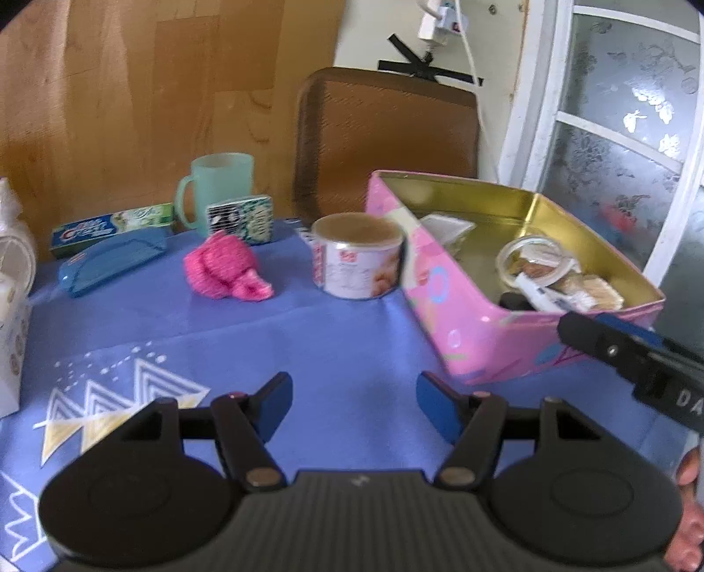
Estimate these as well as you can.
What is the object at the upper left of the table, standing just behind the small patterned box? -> It is a pale green mug with a handle.
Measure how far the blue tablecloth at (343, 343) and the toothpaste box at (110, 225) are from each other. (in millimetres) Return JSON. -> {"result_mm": 361}
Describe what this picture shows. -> A black gripper reaches over a table with a blue cloth, which holds household items such as a mug, a tub, a pink fabric item and an open pink box with packages inside.
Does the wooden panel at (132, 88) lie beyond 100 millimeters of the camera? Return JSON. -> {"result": true}
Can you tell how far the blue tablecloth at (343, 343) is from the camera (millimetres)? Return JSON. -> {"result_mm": 249}
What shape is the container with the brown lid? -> It is a short, round cylinder.
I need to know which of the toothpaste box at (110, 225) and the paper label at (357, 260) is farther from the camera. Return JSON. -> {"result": "toothpaste box"}
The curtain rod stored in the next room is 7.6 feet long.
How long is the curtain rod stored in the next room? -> 7.6 feet
